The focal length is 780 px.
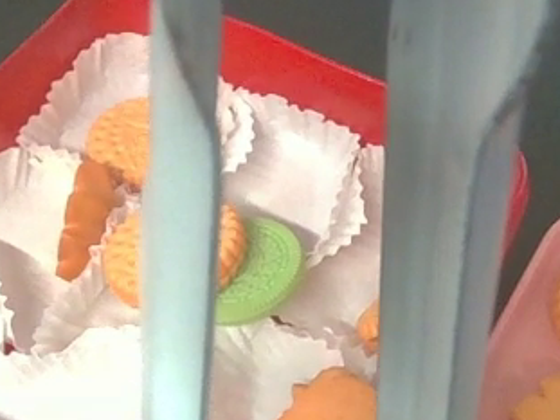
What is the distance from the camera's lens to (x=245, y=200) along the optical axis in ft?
0.966

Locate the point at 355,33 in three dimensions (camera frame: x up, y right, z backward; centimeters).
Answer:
(8.1, 3.5, -35.4)

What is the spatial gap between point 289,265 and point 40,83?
12.2 cm

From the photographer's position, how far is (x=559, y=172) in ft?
1.000

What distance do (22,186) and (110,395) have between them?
94mm

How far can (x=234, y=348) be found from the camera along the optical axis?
254 millimetres

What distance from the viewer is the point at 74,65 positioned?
30.8 cm

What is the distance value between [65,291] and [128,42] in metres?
0.114

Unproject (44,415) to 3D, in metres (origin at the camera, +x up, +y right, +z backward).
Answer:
(-0.064, -0.074, -0.247)

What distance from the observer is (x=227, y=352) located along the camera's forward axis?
0.253m

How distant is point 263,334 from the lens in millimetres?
254

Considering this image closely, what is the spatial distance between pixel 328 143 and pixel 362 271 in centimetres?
5.0

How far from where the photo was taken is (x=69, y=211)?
0.266 m

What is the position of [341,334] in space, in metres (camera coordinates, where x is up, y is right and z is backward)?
(-0.040, 0.020, -0.257)

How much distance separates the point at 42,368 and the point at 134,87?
12.6 cm

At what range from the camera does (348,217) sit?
0.277 metres

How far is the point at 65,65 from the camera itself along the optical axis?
304mm

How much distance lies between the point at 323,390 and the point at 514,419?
0.058 m
